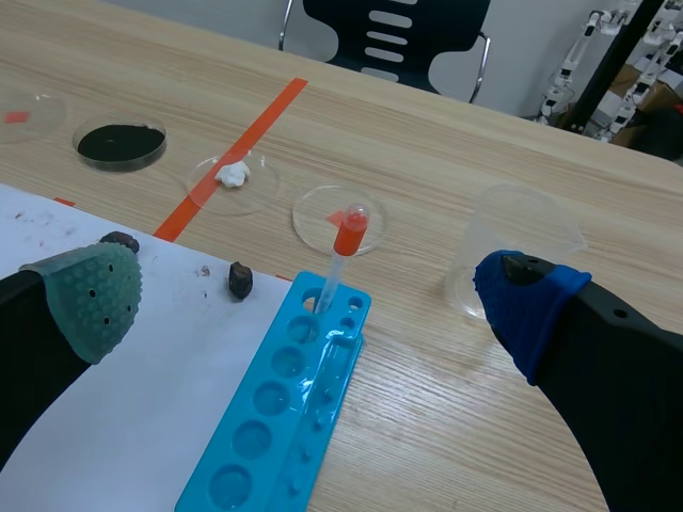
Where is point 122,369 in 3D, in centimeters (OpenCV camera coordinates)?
(-15.8, 8.1, 28.9)

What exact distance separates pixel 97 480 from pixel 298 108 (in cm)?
43.0

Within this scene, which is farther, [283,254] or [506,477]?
[283,254]

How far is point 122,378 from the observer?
0.28 metres

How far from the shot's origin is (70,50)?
0.54 m

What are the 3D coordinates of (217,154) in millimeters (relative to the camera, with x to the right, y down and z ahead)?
(-141, -107, 448)

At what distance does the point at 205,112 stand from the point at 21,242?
0.791 feet

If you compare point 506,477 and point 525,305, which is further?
point 506,477

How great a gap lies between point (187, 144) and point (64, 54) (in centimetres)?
25.5

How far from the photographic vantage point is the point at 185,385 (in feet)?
0.94

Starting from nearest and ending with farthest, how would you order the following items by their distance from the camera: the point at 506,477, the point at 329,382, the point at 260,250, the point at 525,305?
the point at 525,305 < the point at 329,382 < the point at 506,477 < the point at 260,250

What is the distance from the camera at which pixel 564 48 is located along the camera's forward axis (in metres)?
1.59

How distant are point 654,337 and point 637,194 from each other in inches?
21.04

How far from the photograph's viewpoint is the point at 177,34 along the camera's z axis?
0.61 m

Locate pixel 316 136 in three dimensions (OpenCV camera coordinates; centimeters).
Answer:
(-3.8, -13.8, 49.1)

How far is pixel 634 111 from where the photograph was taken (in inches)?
66.61

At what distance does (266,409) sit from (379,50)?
3.727ft

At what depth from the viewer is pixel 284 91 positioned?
1.786ft

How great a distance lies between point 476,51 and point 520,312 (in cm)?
171.3

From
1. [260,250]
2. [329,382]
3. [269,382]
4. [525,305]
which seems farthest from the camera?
[260,250]

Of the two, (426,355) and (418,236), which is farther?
(418,236)

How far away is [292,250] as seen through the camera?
1.238 feet

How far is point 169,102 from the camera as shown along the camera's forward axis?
49.7cm
